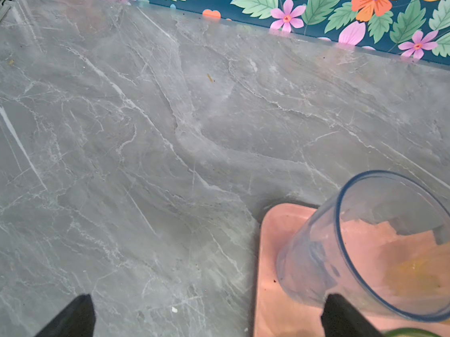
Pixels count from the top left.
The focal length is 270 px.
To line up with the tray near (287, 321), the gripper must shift right.
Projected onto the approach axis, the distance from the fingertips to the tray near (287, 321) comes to 10.3 centimetres.
